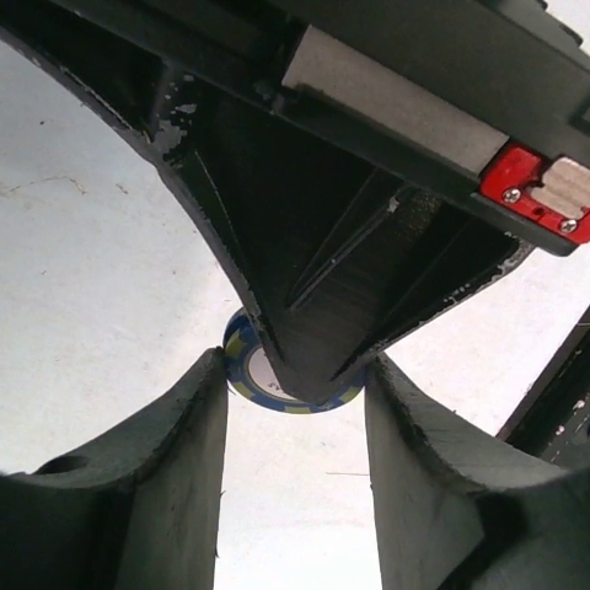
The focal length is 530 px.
Q: What's the horizontal offset of the blue disc near x=252, y=380 from the tool tip in this view?
A: My estimate is 1.3 centimetres to the left.
